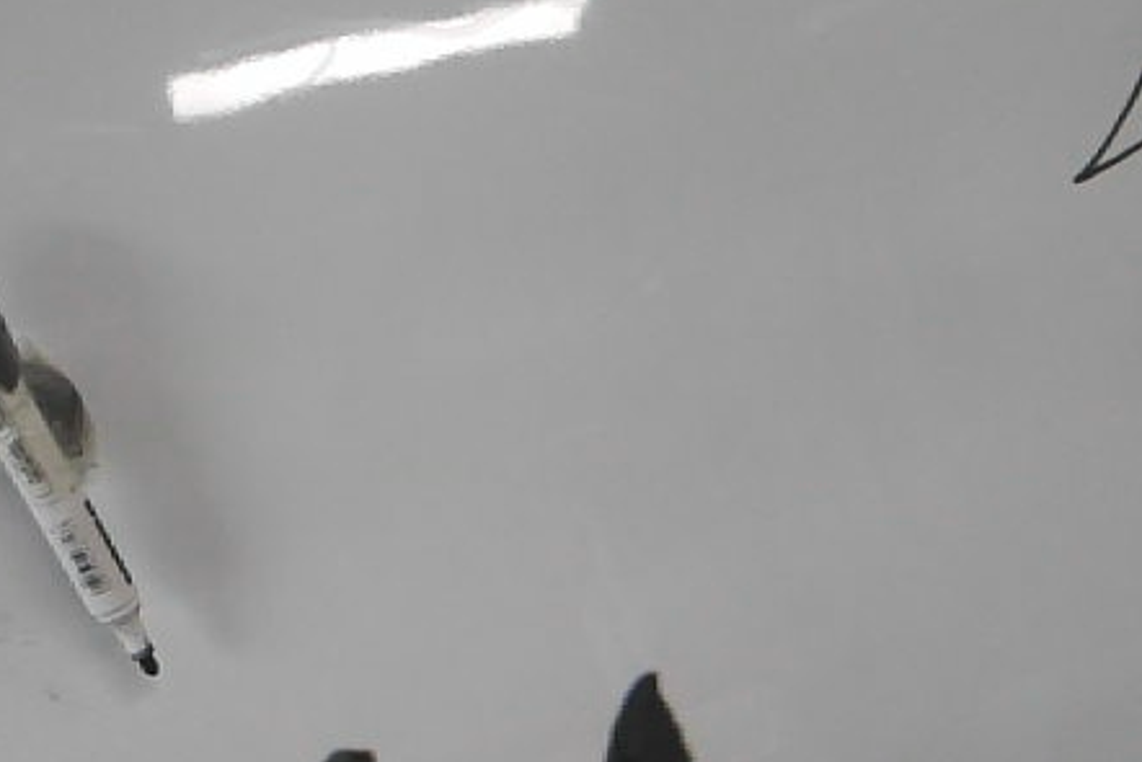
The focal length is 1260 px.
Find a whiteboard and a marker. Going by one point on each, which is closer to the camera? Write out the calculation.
Whiteboard: pixel (685, 337), depth ≈ 41.0 cm
Marker: pixel (24, 406), depth ≈ 33.6 cm
Comparison: 33.6 < 41.0
Closer: marker
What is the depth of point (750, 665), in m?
0.454
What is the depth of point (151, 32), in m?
0.340
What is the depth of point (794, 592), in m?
0.450
